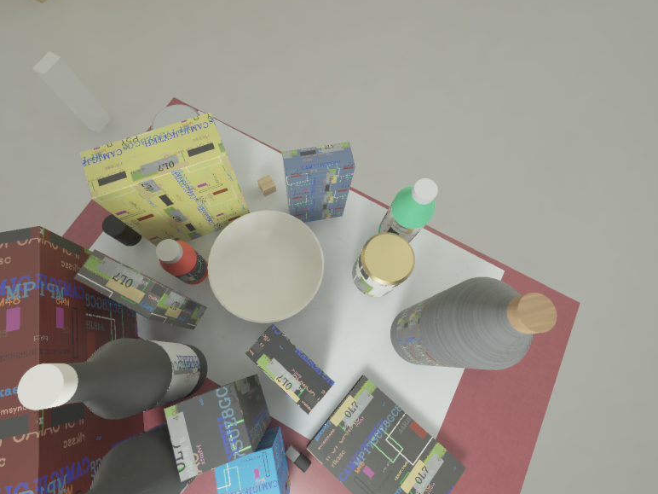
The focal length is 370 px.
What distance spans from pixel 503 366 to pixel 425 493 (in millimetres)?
277

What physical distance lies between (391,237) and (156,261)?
0.371 metres

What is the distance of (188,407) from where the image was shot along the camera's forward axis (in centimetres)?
35.8

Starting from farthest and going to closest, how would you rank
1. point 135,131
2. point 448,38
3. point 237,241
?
1. point 448,38
2. point 135,131
3. point 237,241

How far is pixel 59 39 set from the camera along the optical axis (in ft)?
5.857

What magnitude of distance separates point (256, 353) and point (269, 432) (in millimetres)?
183

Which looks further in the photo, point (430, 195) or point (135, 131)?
point (135, 131)

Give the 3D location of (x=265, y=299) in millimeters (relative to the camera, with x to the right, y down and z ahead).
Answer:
(-98, 82, 574)

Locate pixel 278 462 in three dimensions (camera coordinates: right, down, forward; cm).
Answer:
(-5.9, 25.0, 42.9)

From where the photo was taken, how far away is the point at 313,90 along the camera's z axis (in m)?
1.786

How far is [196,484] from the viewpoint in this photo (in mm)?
504

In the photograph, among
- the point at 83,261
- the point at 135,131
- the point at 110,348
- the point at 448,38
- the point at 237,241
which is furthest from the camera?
the point at 448,38

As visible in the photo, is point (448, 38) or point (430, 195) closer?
point (430, 195)

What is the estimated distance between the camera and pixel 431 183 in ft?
1.532

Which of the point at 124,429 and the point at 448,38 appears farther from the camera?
the point at 448,38

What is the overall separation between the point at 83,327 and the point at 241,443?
227 millimetres

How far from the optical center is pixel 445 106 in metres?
1.805

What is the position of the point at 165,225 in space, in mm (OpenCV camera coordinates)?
(-229, -30, 518)

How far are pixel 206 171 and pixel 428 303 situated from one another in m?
0.301

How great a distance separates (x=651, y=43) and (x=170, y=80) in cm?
253.0

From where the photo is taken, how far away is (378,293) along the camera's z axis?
556 millimetres

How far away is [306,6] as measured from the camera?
193.3 centimetres

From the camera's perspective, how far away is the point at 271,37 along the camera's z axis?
1.863m
